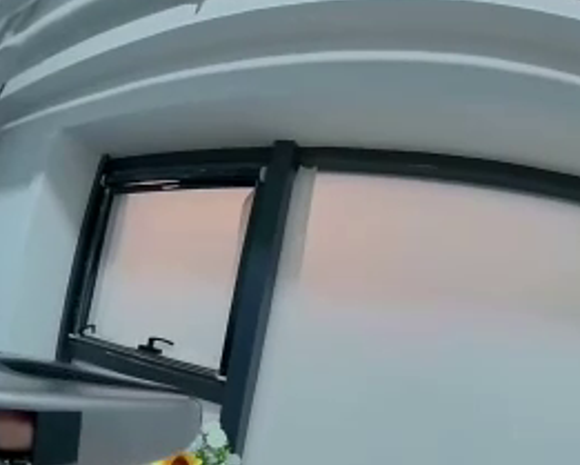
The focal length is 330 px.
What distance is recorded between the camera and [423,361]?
918mm

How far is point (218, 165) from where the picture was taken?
1.29 m

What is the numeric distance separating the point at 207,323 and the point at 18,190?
1.04 m

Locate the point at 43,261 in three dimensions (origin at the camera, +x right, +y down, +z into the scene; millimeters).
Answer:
(-1016, 69, 1219)

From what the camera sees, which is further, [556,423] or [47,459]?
[556,423]

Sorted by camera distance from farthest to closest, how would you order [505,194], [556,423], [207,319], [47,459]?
[207,319] > [505,194] > [556,423] > [47,459]

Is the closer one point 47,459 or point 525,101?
point 47,459

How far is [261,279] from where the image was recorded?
3.519 feet

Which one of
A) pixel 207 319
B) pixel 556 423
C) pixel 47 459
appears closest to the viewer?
pixel 47 459

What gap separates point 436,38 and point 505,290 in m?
0.76

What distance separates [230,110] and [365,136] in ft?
1.43

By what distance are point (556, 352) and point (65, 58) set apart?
6.607 feet

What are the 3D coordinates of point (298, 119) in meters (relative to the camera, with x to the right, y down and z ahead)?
(0.027, -0.358, 1.075)

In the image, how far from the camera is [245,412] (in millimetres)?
974

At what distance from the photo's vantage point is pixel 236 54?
108.6 cm

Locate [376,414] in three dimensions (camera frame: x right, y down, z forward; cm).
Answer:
(27.1, 55.1, 90.0)

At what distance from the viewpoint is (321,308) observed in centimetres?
106.9

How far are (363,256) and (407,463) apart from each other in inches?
26.73

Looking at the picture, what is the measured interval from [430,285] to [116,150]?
1.38 metres

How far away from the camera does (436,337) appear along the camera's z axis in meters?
0.93

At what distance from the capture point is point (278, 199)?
1146mm

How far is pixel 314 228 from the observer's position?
1166 millimetres

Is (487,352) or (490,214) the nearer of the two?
(487,352)
